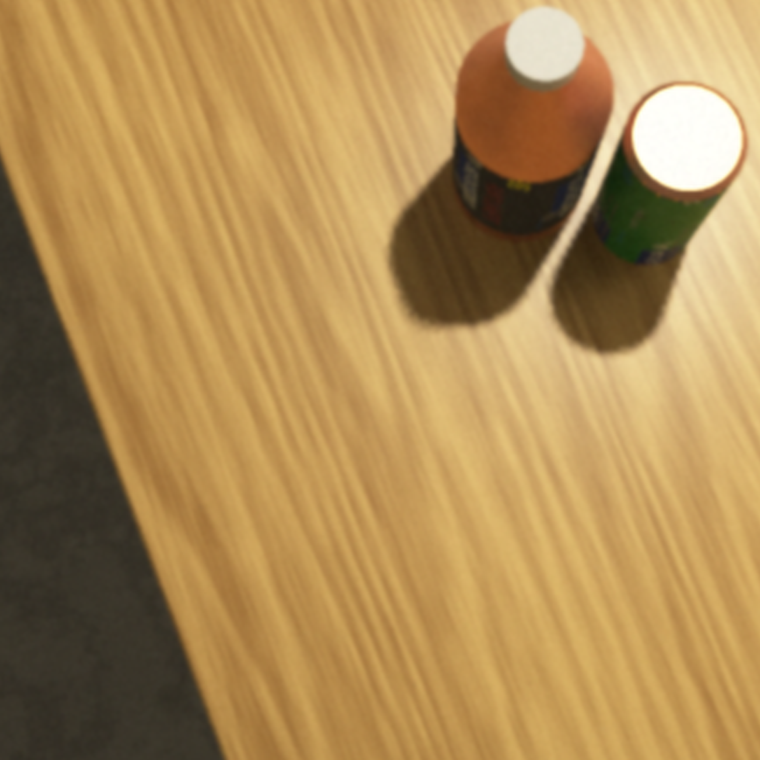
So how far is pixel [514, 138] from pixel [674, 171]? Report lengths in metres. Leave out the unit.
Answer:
0.070
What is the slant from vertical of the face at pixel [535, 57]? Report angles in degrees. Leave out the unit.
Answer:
90
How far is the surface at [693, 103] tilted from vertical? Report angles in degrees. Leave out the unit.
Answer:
90
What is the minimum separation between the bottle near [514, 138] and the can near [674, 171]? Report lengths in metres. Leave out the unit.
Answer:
0.007
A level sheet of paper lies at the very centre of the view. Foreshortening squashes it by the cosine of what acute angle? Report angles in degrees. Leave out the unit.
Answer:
8
